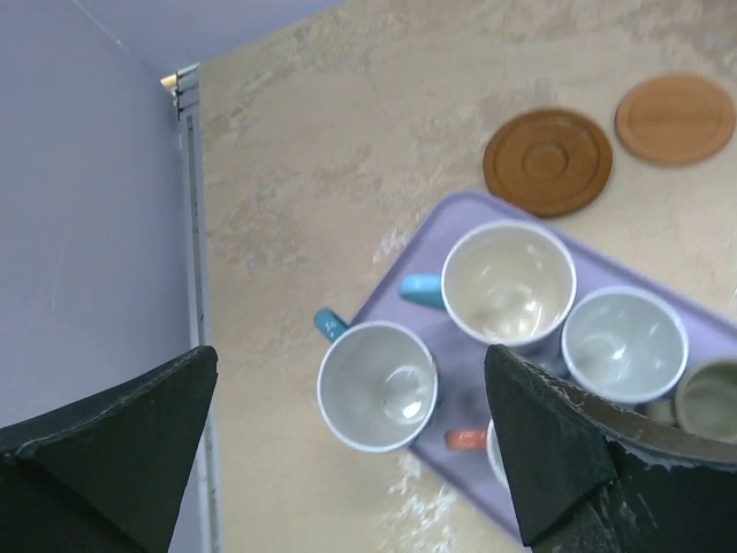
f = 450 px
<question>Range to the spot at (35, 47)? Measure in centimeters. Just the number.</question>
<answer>43.1</answer>
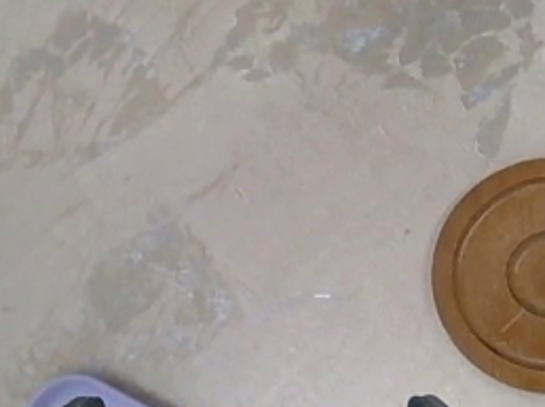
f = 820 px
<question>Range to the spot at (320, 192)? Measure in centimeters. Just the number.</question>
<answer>43.2</answer>
